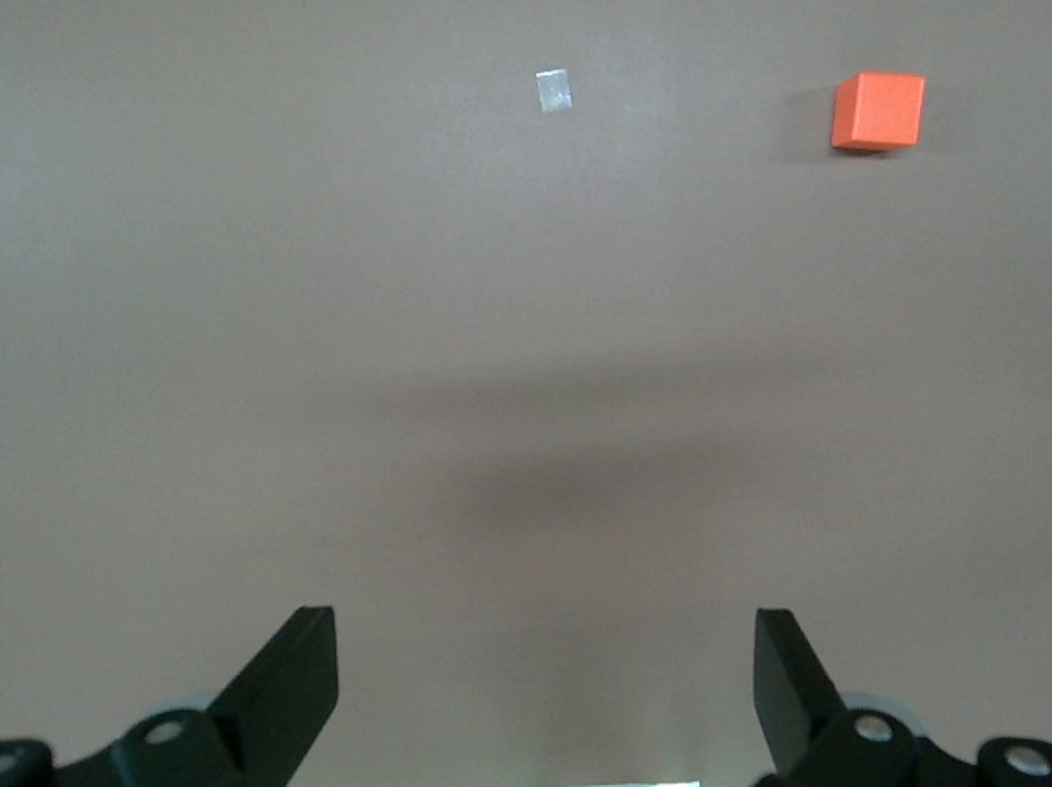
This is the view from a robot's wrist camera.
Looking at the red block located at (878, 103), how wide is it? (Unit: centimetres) approximately 6.0 cm
